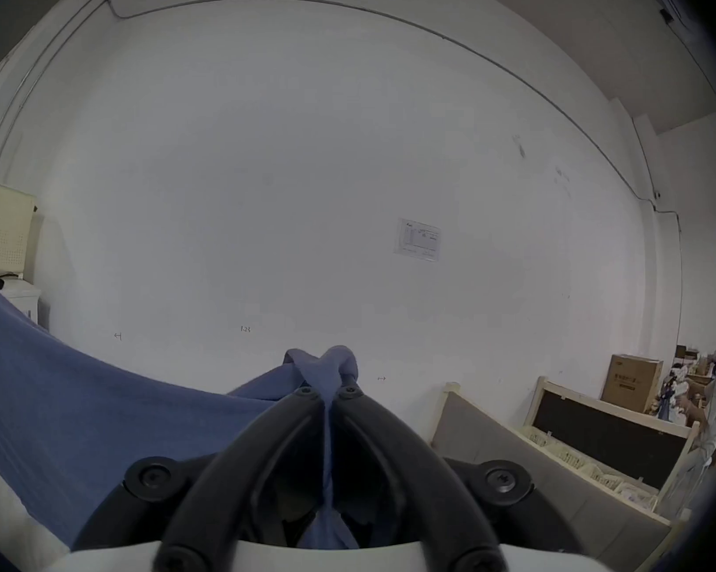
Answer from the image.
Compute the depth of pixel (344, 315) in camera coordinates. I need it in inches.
40.9 inches, roughly.
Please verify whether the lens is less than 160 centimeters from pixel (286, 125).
Yes.
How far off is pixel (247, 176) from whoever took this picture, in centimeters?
Estimated at 93.2 centimeters.
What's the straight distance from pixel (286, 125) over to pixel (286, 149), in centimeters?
Straight line: 13.7 centimeters.
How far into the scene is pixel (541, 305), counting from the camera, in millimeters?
About 1320 millimeters from the camera.
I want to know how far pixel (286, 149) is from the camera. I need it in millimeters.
It's about 968 millimeters away.
